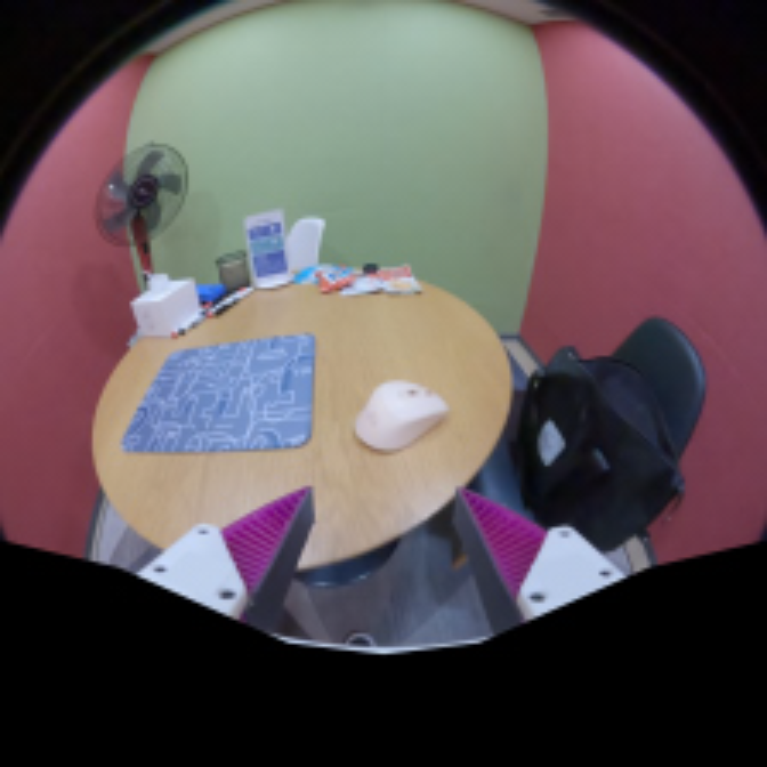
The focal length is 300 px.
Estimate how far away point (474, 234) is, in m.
1.429
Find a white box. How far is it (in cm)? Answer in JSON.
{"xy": [166, 306], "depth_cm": 50.1}
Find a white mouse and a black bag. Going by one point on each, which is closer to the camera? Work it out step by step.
White mouse: at (395, 412), depth ~ 31.7 cm
Black bag: at (594, 450), depth ~ 38.3 cm
Compare the depths: 31.7 < 38.3
Answer: white mouse
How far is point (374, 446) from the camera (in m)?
0.322
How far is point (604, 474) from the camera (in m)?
0.354
